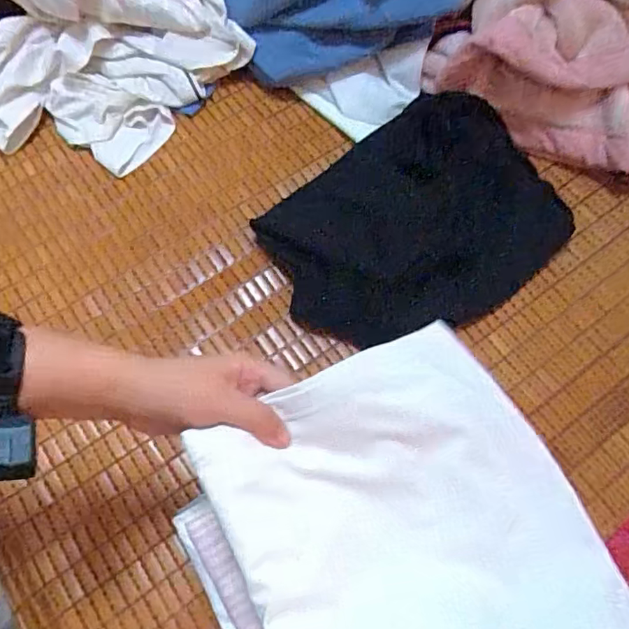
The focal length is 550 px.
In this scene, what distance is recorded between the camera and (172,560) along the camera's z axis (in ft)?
1.822

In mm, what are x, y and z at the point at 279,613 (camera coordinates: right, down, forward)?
(-20, 174, 321)

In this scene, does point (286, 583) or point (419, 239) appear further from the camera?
point (419, 239)

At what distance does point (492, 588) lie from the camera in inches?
13.51

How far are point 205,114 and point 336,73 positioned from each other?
19.1 cm

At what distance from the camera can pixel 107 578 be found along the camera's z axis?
54.7 cm

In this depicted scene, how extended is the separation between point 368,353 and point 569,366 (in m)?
0.384

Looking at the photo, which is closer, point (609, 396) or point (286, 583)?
point (286, 583)

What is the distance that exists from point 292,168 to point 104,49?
0.299m

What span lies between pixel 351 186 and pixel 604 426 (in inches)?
15.95

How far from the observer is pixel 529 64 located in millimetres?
672

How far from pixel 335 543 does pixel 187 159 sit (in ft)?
1.847

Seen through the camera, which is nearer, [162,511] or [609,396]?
[162,511]

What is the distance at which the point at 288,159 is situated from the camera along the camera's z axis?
0.750m

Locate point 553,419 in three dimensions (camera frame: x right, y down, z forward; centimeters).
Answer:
(26.9, 11.8, 61.8)

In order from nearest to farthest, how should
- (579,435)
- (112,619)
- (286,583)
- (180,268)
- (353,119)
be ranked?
(286,583)
(112,619)
(579,435)
(180,268)
(353,119)

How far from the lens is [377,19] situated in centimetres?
70.5

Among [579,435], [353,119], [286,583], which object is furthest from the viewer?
[353,119]

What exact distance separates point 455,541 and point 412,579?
37mm

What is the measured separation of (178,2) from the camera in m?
0.733

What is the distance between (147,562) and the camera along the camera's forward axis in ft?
1.821

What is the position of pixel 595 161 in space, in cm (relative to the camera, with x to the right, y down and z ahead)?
(37.1, -20.2, 72.7)

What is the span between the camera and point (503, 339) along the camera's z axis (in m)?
0.656
